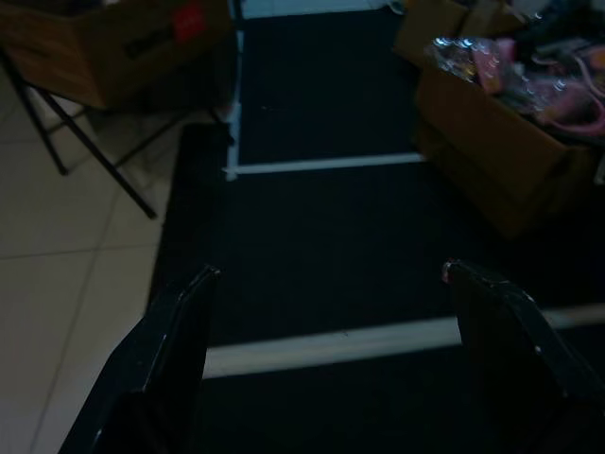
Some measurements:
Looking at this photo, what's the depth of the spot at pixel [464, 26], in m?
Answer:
Approximately 1.349 meters.
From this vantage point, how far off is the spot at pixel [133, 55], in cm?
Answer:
Roughly 85.1 centimeters.
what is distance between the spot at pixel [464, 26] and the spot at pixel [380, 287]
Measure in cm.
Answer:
roughly 99.8 centimeters
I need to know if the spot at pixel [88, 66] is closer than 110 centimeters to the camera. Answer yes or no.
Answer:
yes
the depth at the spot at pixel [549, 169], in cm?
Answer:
Roughly 83.5 centimeters from the viewpoint.
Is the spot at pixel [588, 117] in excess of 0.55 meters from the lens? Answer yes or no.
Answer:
yes
